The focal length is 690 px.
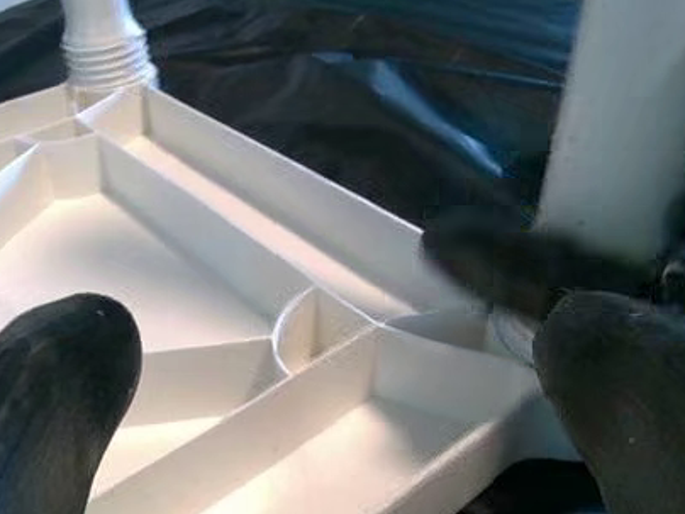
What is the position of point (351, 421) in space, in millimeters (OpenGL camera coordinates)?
(2, -46, -189)

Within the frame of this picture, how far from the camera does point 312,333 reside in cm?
20.5

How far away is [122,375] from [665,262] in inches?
4.71

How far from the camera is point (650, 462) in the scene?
0.077 m

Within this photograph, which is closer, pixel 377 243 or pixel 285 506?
pixel 285 506

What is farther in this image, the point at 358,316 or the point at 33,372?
the point at 358,316

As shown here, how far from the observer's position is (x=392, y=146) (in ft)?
1.059

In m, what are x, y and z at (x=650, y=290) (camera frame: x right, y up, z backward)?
(0.067, -0.008, -0.156)

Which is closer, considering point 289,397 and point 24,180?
point 289,397

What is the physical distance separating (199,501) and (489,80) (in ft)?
0.978

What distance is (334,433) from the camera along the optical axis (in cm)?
18.6

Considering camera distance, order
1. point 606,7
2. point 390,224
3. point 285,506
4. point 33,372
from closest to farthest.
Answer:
1. point 33,372
2. point 606,7
3. point 285,506
4. point 390,224

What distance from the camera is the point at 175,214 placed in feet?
0.853

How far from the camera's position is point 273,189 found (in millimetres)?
277

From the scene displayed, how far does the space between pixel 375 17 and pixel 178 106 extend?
0.707 ft

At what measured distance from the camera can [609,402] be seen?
0.085 metres

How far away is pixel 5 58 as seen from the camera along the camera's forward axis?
0.459 metres

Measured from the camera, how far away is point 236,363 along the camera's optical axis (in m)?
0.184

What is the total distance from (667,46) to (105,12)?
273 mm

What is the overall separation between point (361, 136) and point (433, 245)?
16.5cm

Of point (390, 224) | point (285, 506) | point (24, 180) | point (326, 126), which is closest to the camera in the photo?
point (285, 506)

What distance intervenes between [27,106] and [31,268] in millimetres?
113

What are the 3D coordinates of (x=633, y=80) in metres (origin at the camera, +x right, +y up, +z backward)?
(0.057, 0.034, -0.142)
